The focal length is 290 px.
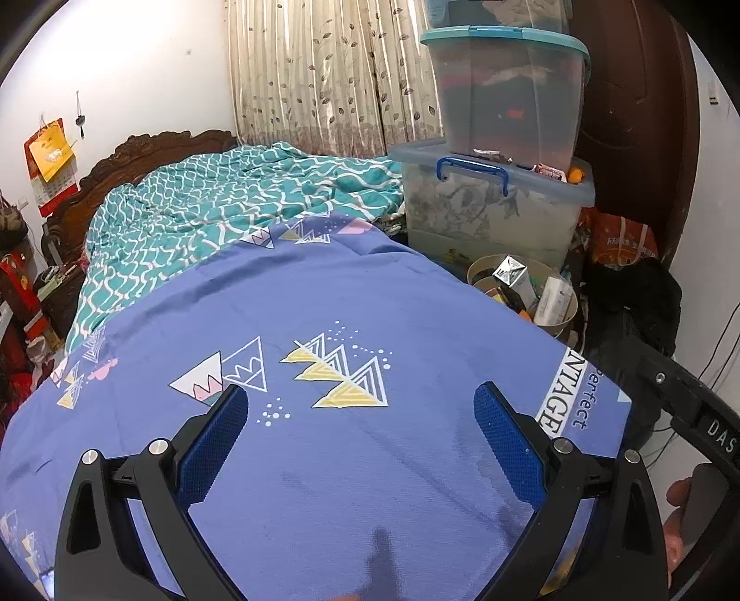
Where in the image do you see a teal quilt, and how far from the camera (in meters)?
(222, 208), 0.927 meters

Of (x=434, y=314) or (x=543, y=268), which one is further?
(x=543, y=268)

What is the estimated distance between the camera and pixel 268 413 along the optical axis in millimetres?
279

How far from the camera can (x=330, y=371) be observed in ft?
1.052

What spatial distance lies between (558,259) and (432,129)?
0.922 meters

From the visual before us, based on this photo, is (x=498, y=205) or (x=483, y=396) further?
(x=498, y=205)

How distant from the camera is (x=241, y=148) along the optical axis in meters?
1.745

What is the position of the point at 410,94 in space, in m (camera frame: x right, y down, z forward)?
(0.214, -0.980, 0.998)

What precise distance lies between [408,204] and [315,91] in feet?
4.024

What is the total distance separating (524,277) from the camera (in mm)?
390

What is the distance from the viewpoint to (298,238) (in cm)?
59.7

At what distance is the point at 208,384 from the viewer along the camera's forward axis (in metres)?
0.314

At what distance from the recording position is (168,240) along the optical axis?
82.7cm

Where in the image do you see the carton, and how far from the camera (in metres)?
(514, 273), 0.396 metres

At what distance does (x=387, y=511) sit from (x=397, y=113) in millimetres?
1438

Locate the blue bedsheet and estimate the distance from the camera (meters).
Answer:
(324, 463), 0.233 meters

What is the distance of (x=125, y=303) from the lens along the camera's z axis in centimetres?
54.1

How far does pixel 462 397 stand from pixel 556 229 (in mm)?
394

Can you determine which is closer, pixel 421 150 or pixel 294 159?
pixel 421 150

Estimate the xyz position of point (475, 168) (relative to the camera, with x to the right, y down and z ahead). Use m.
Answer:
(0.206, -0.259, 0.443)
